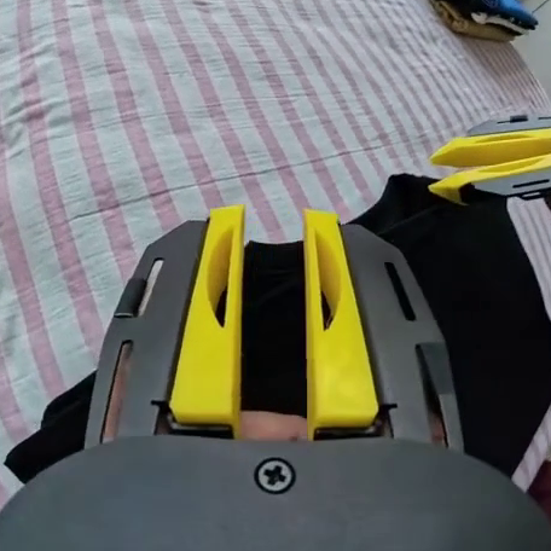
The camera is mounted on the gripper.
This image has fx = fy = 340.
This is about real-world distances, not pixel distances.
| est. distance pixel (463, 262) to pixel (359, 4) | 17.1 inches |
| pixel (359, 4) camera distance | 16.8 inches |
| pixel (463, 262) camera distance | 14.0 inches |
| pixel (11, 430) to pixel (29, 99) straight line | 10.0 inches |
